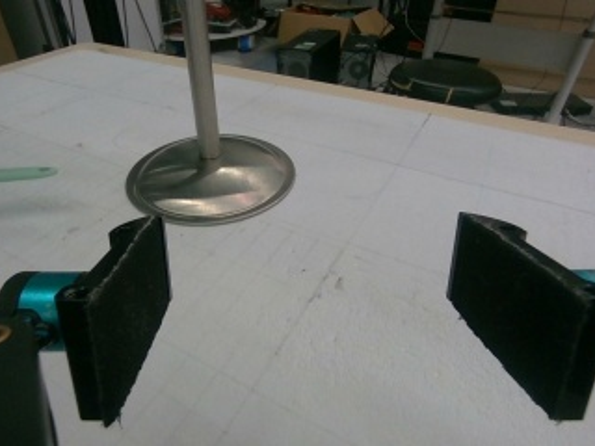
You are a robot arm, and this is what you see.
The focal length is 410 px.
Between the point at [322, 235] and the point at [449, 326], the more distant from the lens is the point at [322, 235].
Of the two, the point at [119, 259] and the point at [106, 34], the one nearest the camera is the point at [119, 259].
A string stretched from the point at [510, 342] to the point at [238, 404] would measure 146 millimeters.
